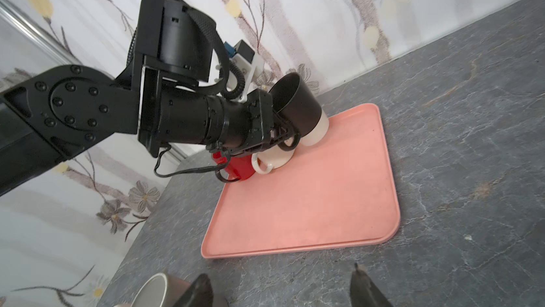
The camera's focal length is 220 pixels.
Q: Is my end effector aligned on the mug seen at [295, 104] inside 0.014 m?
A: No
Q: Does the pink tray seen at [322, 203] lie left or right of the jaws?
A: My answer: right.
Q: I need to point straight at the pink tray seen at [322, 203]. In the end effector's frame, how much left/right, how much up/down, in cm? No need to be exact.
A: It's 7 cm right and 13 cm down.
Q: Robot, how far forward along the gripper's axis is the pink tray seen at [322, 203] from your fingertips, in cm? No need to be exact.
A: About 23 cm.
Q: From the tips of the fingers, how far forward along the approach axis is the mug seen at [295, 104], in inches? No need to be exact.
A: 11 in ahead.
